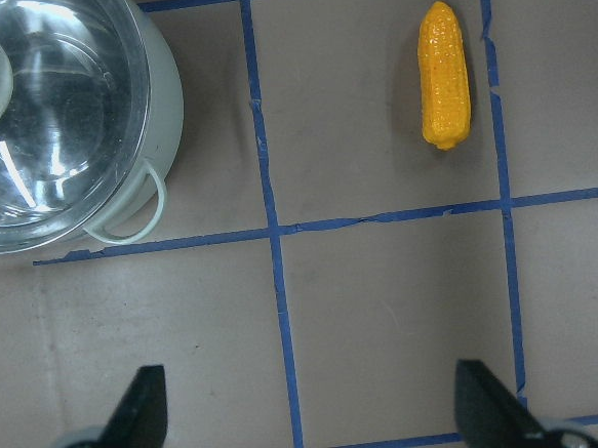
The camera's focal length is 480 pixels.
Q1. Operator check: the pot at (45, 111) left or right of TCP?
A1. left

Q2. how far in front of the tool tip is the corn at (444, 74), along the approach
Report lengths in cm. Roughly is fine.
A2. 30 centimeters

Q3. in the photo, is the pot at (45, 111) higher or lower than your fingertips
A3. higher

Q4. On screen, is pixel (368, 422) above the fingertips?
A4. no

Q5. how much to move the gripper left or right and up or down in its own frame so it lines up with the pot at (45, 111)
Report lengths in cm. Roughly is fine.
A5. 19 centimeters left, 10 centimeters up

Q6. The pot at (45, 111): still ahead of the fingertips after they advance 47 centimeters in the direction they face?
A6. no

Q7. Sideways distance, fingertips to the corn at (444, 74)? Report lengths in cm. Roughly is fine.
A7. 15 centimeters right

